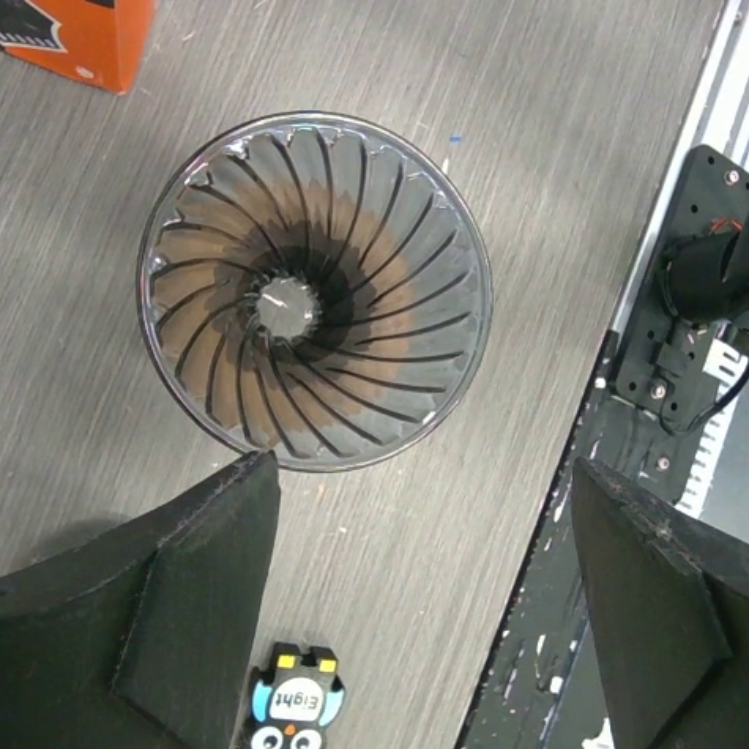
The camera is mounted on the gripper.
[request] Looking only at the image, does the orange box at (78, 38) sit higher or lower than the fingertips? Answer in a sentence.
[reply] In the image, the orange box at (78, 38) appears higher than the fingertips.
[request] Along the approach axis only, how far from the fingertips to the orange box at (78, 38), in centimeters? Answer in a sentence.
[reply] For the fingertips to be even with the orange box at (78, 38), the arm must advance 23.3 cm.
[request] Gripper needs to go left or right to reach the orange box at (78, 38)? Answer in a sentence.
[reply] In this image, the orange box at (78, 38) sits on the gripper's left.
